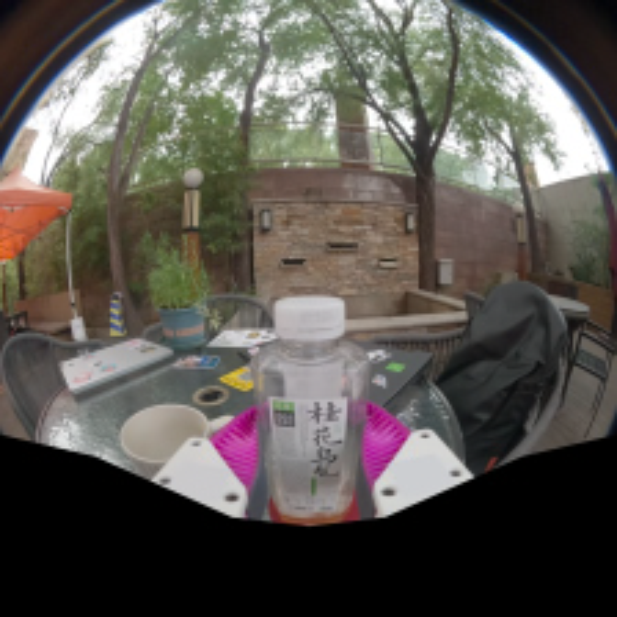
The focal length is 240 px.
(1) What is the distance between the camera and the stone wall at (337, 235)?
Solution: 125.0 in
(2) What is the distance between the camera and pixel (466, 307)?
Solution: 49.5 in
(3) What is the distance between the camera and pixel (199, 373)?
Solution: 19.5 in
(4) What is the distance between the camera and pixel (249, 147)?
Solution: 110.1 in
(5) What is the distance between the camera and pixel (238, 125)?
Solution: 98.1 in
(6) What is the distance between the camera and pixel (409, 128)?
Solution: 103.7 in
